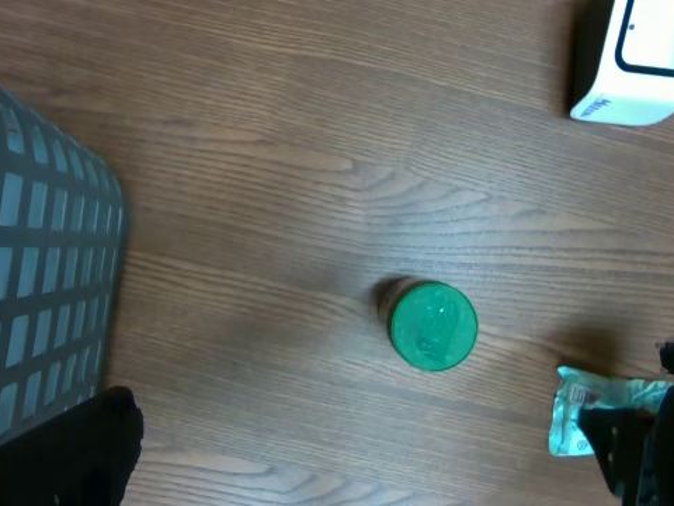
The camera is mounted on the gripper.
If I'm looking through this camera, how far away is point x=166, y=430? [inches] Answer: About 16.3 in from the camera.
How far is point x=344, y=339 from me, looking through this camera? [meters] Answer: Somewhere near 0.415 m.
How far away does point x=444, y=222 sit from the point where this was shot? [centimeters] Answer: That's 41.6 cm.
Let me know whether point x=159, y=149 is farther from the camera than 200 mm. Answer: yes
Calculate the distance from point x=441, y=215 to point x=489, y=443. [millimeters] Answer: approx 217 mm
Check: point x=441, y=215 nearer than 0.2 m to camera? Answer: no
